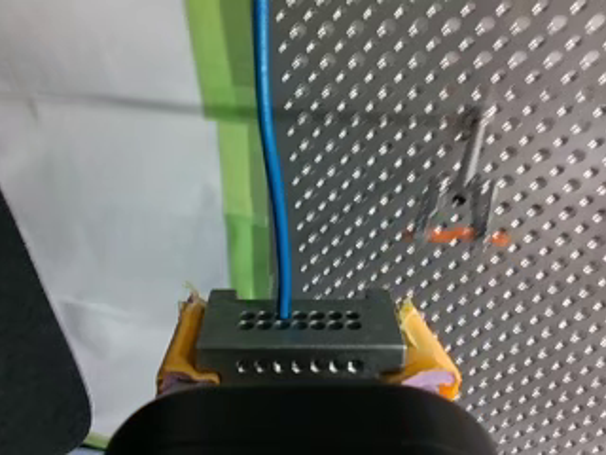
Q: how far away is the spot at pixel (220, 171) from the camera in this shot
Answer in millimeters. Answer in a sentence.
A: The estimated depth of the spot at pixel (220, 171) from the camera is 461 mm.
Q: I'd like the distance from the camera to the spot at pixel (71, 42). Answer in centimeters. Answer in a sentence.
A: Along the camera's viewing axis, the spot at pixel (71, 42) is 45.4 cm out.
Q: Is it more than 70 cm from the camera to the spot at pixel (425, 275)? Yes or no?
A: no
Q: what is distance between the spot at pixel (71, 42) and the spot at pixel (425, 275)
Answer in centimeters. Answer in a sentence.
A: A straight line from the spot at pixel (71, 42) to the spot at pixel (425, 275) would be 33.4 cm long.
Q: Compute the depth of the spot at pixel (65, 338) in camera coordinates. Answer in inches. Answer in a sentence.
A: The camera sees the spot at pixel (65, 338) at a depth of 26.7 in.
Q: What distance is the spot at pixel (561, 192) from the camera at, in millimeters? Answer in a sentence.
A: From where the picture was taken, the spot at pixel (561, 192) is about 381 mm away.
